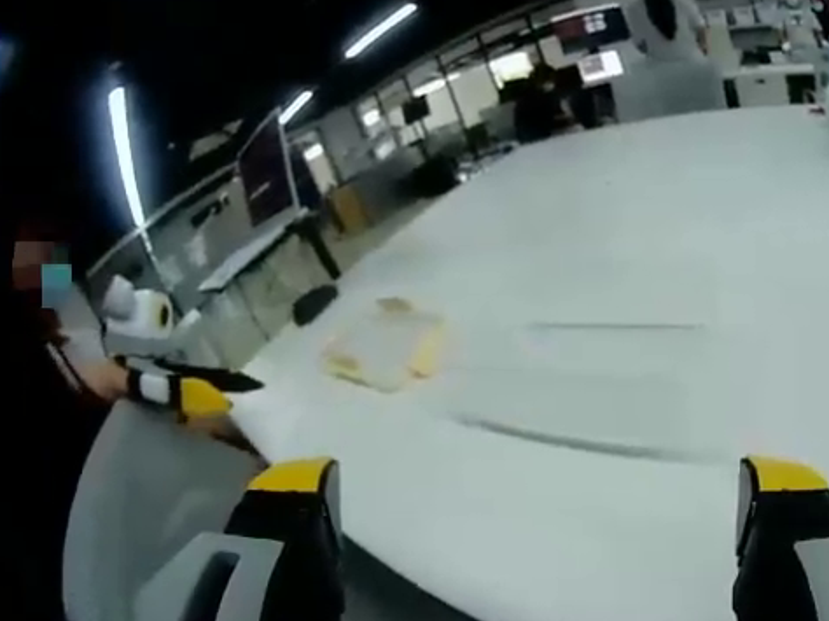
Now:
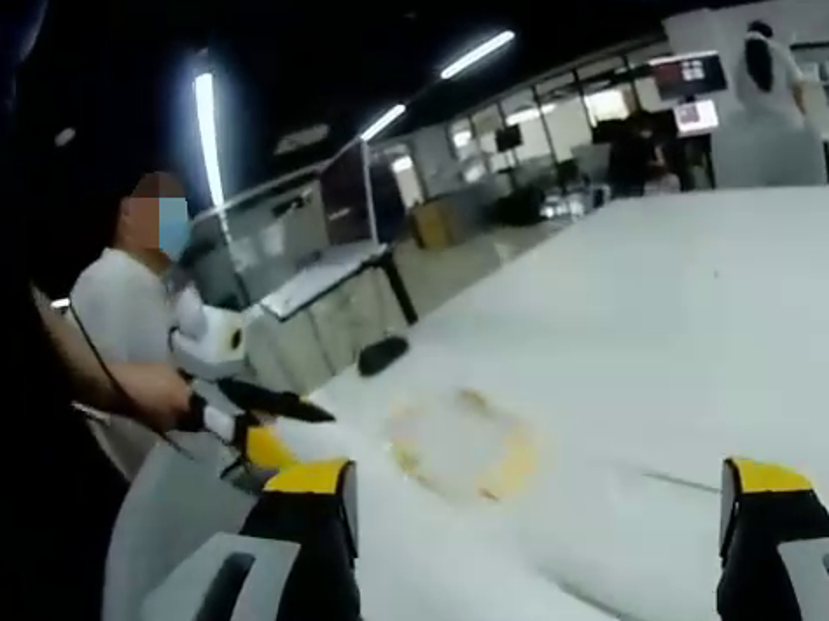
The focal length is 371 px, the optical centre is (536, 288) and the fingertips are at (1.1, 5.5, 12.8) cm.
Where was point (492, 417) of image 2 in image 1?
[417, 318]
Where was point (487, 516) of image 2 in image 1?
[418, 392]
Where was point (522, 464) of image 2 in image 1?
[446, 344]
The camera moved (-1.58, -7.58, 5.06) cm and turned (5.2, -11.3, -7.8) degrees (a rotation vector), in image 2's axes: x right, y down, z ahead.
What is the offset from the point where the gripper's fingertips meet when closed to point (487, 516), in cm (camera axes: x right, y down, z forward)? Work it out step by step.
Same point in image 1: (418, 392)
Lens distortion: too large to triangulate
Estimated depth: about 25.2 cm
Right of the camera: about -3.9 cm
Down from the camera: about 18.1 cm
From the fingertips = (right, down, depth) - fingertips = (-3.9, 18.1, 25.2) - (1.1, 5.5, 12.8) = (-5.0, 12.6, 12.4) cm
Is that point where the fingertips would close? no
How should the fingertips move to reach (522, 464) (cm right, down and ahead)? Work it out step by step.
Same point in image 1: (446, 344)
Lens distortion: too large to triangulate
Estimated depth: about 29.8 cm
Right of the camera: about -1.2 cm
Down from the camera: about 15.3 cm
From the fingertips = (right, down, depth) - fingertips = (-1.2, 15.3, 29.8) - (1.1, 5.5, 12.8) = (-2.3, 9.8, 17.0) cm
Is that point where the fingertips would close? no
